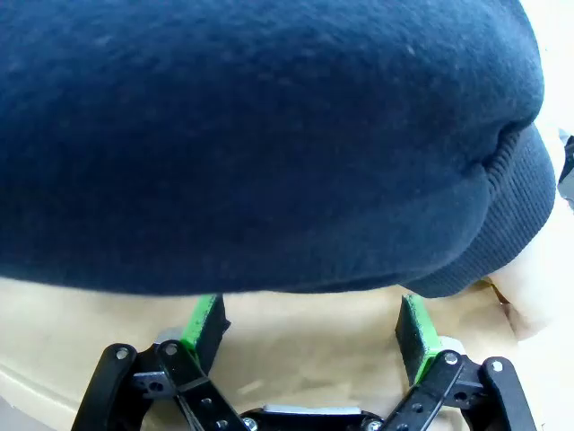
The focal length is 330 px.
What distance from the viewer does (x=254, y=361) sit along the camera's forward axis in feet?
0.782

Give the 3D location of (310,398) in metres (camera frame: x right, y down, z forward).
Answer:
(0.017, 0.130, 0.214)

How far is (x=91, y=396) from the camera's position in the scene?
0.309 feet

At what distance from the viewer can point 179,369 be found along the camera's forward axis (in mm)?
111

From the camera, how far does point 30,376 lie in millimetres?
189

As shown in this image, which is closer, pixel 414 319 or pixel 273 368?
pixel 414 319

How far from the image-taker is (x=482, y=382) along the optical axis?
0.110 metres

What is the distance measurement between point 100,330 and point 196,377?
0.190 m

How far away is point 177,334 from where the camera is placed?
13.7 centimetres

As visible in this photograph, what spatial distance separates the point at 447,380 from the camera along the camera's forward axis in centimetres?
11.0

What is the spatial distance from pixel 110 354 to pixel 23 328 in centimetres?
21.0

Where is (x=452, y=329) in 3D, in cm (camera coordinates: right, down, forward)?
(15.0, 9.9, 25.9)

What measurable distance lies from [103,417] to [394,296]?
0.269m

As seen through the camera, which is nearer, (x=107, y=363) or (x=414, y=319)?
(x=107, y=363)

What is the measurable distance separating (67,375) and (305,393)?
0.630ft

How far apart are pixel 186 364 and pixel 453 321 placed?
0.817 ft

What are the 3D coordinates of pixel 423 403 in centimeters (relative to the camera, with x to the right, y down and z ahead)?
(5.0, 6.8, 10.0)

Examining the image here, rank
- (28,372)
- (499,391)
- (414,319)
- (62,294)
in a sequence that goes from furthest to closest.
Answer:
(62,294) → (28,372) → (414,319) → (499,391)

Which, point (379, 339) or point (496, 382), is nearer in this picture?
point (496, 382)

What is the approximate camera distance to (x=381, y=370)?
0.235m

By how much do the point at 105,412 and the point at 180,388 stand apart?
31mm

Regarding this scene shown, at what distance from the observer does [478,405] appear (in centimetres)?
11.2

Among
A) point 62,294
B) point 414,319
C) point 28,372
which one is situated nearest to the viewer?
point 414,319
